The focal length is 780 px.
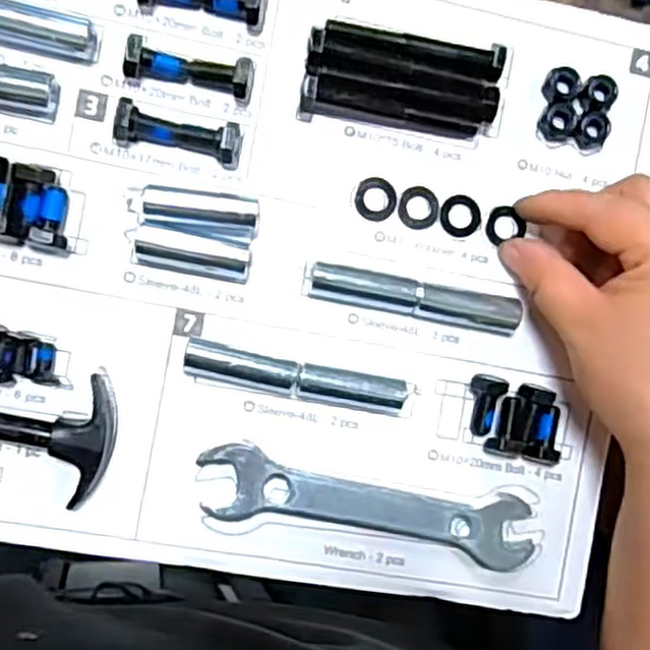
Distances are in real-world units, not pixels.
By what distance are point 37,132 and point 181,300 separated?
93 mm

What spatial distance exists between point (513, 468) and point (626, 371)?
7.9cm

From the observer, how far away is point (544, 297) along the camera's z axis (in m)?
0.33

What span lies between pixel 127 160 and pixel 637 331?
0.22 meters

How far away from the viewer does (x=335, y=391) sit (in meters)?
0.34

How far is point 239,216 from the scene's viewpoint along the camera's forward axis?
34.7 cm

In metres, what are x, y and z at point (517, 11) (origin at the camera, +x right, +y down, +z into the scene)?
(0.088, -0.143, 0.360)

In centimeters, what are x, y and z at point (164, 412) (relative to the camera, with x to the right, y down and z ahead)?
(-7.0, 3.9, 34.4)

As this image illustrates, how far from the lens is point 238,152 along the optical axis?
345 millimetres

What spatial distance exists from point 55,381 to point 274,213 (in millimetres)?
119

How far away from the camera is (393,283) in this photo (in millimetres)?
342

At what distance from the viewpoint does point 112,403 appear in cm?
33.8

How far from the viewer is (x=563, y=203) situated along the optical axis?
0.33 metres

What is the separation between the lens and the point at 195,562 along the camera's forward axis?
345mm

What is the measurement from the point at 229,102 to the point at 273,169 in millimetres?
35

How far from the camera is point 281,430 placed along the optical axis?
34.9cm

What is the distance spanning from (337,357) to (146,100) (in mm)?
138

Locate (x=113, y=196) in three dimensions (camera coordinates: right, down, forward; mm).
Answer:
(-90, -55, 341)
